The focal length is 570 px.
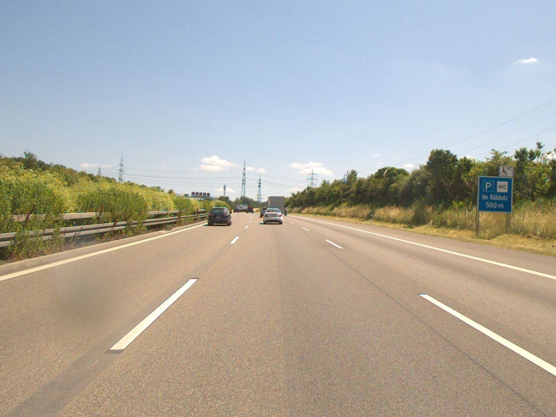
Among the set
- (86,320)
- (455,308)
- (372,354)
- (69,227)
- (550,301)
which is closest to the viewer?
(372,354)

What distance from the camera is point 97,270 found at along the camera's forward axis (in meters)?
13.9

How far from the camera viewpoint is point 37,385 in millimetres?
4958

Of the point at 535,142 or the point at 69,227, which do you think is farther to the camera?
the point at 535,142

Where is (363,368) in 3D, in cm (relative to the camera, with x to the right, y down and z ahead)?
(83, 148, 555)

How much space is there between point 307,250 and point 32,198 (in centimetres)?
940

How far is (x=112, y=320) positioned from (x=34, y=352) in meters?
1.78

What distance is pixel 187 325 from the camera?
7476mm

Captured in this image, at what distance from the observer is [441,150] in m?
51.1

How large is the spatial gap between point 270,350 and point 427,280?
7.21 meters

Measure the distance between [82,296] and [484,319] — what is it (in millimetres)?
6495

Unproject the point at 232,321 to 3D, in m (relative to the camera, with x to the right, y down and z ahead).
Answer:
(-0.62, 1.46, 7.85)

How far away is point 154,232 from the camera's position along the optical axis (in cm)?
3058

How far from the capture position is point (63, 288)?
1072 centimetres

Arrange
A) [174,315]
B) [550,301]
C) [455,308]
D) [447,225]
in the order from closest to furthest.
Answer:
[174,315]
[455,308]
[550,301]
[447,225]

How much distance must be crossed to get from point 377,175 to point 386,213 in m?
11.5

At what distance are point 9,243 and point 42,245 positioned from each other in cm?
177

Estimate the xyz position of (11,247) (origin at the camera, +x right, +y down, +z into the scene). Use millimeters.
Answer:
(-6494, 909, 14187)

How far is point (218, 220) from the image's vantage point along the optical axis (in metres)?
44.2

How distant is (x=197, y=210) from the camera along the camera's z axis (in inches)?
2015

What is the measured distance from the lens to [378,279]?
12.5 metres

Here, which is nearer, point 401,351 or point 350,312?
point 401,351
